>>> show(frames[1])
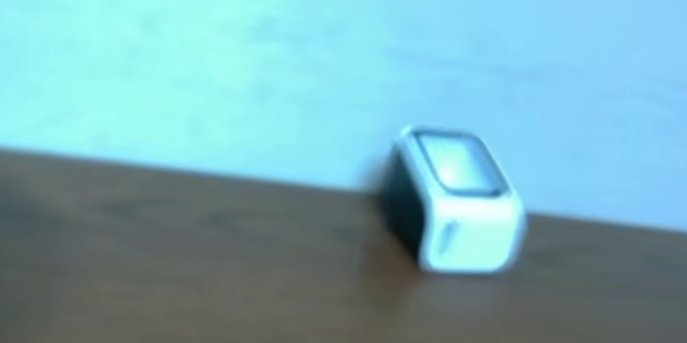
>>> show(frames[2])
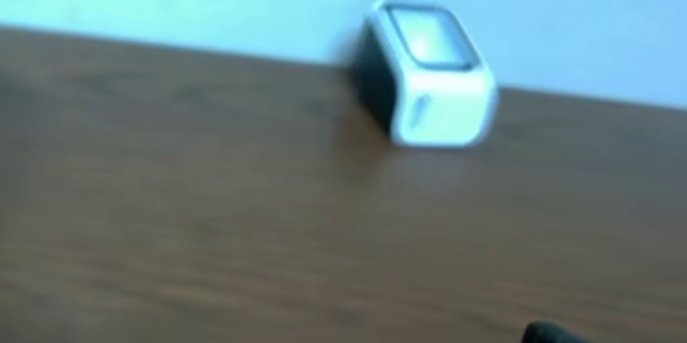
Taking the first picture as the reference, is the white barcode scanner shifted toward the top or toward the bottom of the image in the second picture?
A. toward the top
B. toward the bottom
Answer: A
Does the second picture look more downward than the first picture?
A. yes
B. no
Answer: A
